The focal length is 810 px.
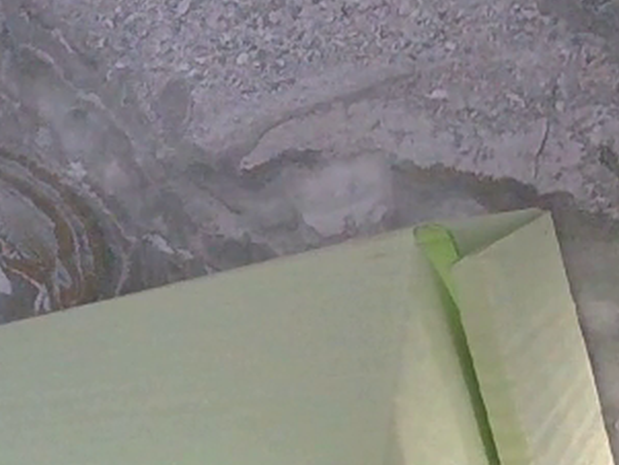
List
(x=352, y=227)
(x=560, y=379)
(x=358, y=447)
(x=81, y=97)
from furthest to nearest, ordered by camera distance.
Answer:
(x=81, y=97) > (x=352, y=227) > (x=560, y=379) > (x=358, y=447)

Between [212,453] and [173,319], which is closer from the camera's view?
[212,453]

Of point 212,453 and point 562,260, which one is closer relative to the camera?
point 212,453

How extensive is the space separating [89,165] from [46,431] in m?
0.088

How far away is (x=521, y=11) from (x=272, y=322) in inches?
2.79

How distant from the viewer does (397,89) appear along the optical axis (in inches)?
6.22

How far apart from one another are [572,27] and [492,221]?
0.037 metres

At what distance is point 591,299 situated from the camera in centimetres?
14.3

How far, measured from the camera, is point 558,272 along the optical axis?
0.139 metres

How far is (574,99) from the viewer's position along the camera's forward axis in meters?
0.138

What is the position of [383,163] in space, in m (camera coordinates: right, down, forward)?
(0.015, -0.014, 0.163)

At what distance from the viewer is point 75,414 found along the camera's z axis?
14.0 centimetres

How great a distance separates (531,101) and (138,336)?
0.081 m

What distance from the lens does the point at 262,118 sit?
17.8 centimetres

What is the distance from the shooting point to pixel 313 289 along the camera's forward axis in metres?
0.121

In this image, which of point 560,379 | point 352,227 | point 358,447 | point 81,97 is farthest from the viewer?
point 81,97

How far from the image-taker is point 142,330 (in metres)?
0.143

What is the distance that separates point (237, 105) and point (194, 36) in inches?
0.78

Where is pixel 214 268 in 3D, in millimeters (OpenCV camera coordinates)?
(-22, 9, 194)

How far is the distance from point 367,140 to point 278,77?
26mm

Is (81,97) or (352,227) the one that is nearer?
(352,227)

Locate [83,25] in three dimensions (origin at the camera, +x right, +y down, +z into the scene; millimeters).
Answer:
(-57, -53, 205)

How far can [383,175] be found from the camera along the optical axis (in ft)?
0.536
